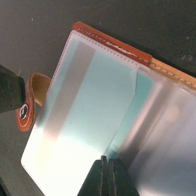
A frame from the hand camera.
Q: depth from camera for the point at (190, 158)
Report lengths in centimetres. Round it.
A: 7 centimetres
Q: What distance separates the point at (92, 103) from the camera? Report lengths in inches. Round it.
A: 4 inches
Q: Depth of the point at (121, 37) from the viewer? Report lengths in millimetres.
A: 104 millimetres
